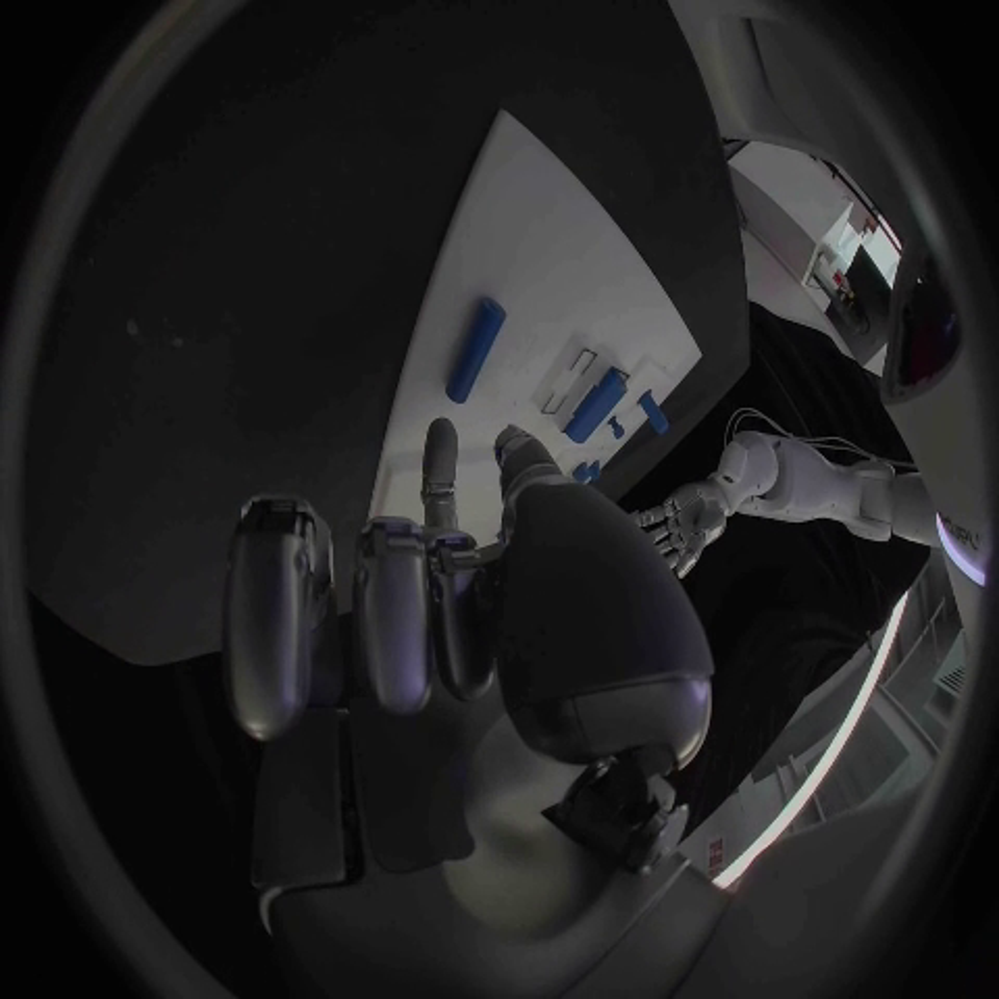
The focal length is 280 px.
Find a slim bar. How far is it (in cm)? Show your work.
Position in the image: (477, 348)
Endpoints: (451, 398), (496, 304)
Size in the image = √((496 − 451)² + (398 − 304)²) = 104 px
Actual size ≈ 4.9 cm
Depth = focal length × actual size / size in the image = 280 × 4.9 / 104 = 13.2 cm
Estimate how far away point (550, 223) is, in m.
0.110
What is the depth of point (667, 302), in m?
0.192
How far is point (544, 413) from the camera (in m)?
0.220
